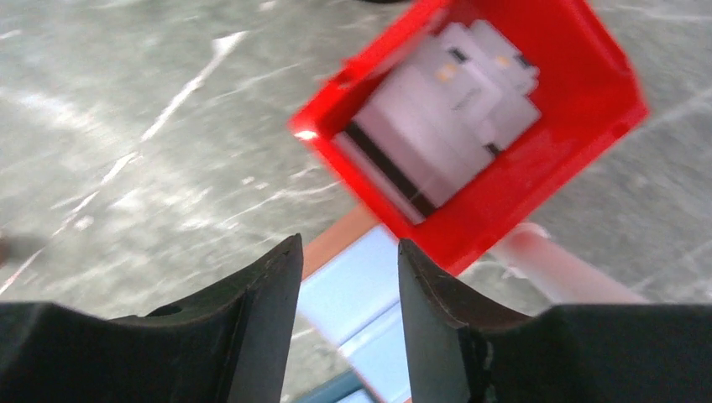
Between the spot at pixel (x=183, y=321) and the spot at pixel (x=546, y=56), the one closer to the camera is the spot at pixel (x=183, y=321).
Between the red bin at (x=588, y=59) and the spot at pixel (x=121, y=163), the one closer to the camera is the red bin at (x=588, y=59).
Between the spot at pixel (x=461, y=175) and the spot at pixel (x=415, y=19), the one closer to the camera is the spot at pixel (x=415, y=19).
